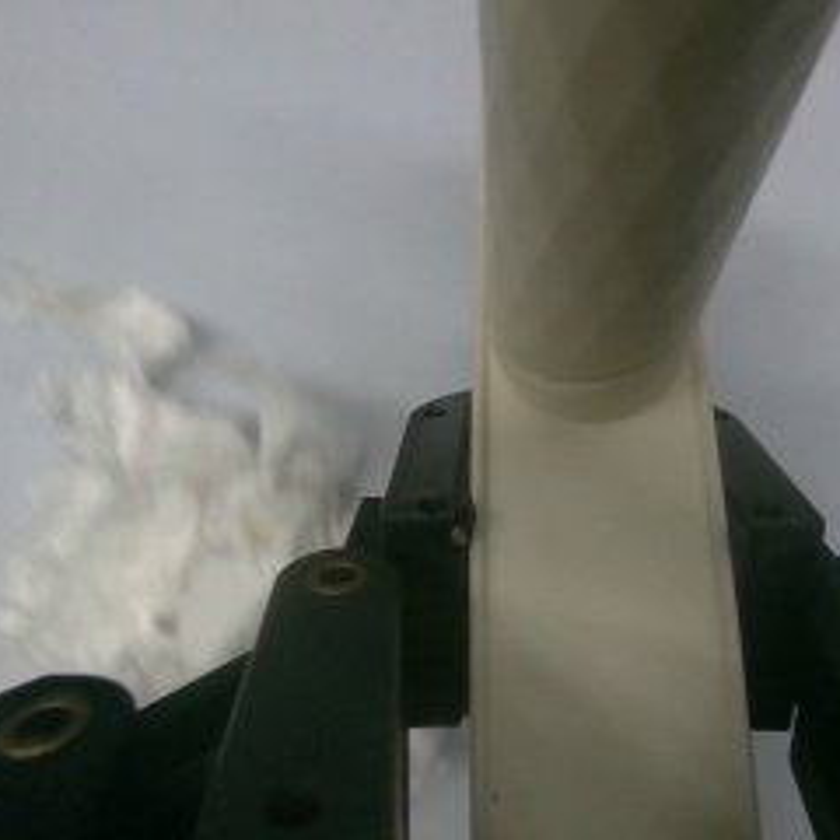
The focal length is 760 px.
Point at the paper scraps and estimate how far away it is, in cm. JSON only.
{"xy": [173, 488], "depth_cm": 19.8}
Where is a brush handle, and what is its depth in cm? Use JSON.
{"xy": [610, 579], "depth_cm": 7.7}
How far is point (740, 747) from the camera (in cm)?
6.9
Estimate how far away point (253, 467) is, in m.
0.198
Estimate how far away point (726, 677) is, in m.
0.072
